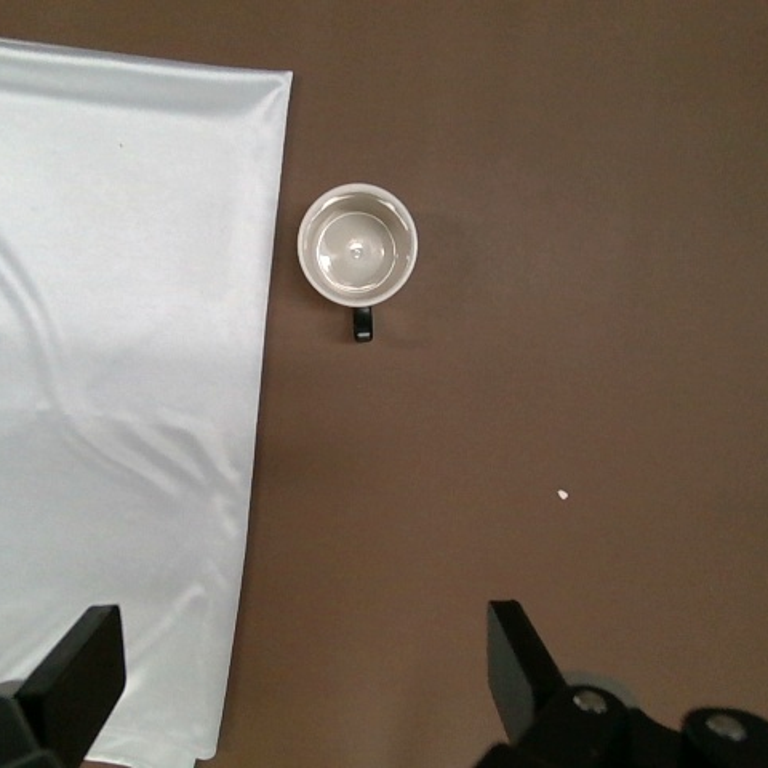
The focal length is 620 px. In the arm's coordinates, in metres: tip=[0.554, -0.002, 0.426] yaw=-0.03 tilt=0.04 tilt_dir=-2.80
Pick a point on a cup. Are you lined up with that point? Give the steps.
Cup: pixel (356, 232)
Spot straight below the gripper: (348, 390)
Gap right in the image ~ 0.010 m
Gap up in the image ~ 0.146 m
Image right, in the arm's axes = (cos(yaw), sin(yaw)) = (cos(-0.03), sin(-0.03)) = (1.000, -0.030)
Image up, in the arm's axes = (-sin(yaw), cos(yaw)) = (0.030, 1.000)
Move = gap right * image right + gap up * image up = 0.010 * (1.000, -0.030) + 0.146 * (0.030, 1.000) = (0.014, 0.146) m
Goal = tip + move = (0.554, -0.002) + (0.014, 0.146) = (0.568, 0.144) m
Distance to move = sqrt(0.014**2 + 0.146**2) = 0.147 m
Lined up (within 0.02 m)? 0.147 >= 0.02, so no
